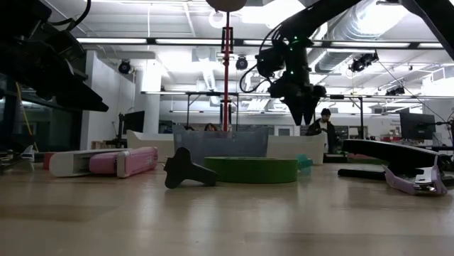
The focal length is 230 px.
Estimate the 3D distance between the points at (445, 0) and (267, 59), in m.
0.36
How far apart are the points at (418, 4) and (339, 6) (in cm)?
14.9
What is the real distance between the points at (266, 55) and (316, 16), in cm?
15.0
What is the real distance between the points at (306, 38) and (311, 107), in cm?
17.4
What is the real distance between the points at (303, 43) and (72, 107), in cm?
53.1
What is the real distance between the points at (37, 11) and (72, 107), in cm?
16.3
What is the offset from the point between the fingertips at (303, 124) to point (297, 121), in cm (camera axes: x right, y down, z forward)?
-2.2, -0.5, -1.7
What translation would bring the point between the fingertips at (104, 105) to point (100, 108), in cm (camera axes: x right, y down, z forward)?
-1.9, 0.3, 2.1
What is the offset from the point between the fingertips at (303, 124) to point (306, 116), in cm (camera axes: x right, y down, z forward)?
1.3, -1.9, 1.7
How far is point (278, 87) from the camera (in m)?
0.55
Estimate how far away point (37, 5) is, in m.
0.37
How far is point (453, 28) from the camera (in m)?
0.41
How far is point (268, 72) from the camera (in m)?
0.65
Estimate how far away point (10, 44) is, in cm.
36.4
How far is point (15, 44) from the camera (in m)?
0.37
